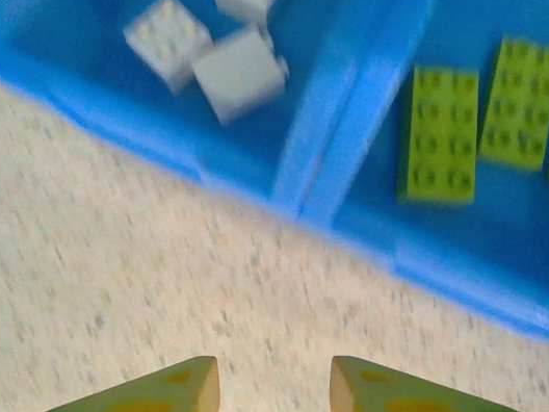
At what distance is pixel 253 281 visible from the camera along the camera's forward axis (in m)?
0.21

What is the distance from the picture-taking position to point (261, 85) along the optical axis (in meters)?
0.20

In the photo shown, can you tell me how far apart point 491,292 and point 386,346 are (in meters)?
0.07

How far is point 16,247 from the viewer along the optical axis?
21.0 cm

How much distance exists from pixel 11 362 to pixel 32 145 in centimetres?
11.5

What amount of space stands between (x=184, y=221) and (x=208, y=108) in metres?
0.06

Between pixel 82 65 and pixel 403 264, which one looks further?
pixel 82 65

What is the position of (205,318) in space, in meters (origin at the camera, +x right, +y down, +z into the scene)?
(-0.035, 0.057, 0.202)

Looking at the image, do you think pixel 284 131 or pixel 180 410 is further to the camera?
pixel 284 131

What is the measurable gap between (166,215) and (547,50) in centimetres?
21.1

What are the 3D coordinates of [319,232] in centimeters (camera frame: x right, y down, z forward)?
(1.8, 1.1, 16.1)

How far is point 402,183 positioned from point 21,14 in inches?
7.25

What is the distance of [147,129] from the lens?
162 mm

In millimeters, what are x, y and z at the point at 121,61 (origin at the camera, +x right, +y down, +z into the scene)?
(-85, -79, 226)

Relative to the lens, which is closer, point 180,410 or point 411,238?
point 180,410

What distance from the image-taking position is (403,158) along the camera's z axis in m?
0.20

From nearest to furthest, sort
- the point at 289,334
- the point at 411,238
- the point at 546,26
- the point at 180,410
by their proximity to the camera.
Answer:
the point at 180,410 → the point at 411,238 → the point at 289,334 → the point at 546,26

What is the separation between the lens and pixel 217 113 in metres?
0.21

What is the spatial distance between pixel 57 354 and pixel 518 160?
0.25m

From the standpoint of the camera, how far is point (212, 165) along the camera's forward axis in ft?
0.52

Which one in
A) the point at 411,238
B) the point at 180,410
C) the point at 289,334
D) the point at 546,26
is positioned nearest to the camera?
the point at 180,410

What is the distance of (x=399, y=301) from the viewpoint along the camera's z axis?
0.20 m

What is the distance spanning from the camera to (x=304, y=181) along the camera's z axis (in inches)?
5.56
